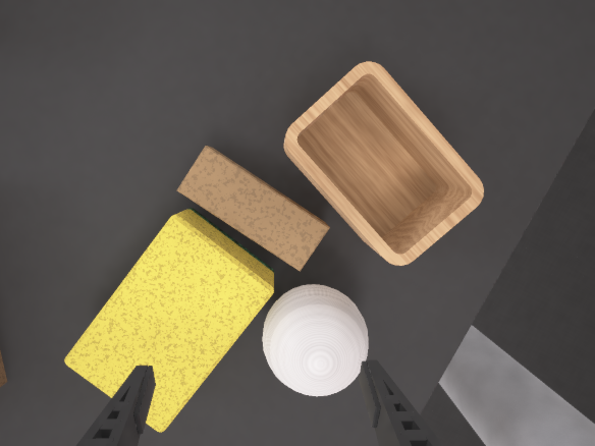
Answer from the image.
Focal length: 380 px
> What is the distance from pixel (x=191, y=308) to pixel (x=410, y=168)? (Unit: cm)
14
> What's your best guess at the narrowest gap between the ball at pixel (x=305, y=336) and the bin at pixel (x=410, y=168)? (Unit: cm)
3
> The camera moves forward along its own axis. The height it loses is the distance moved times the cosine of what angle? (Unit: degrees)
9
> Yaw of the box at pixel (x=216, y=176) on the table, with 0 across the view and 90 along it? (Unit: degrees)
34
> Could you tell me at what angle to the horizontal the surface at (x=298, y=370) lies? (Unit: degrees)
24
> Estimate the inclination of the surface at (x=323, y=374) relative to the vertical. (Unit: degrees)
79
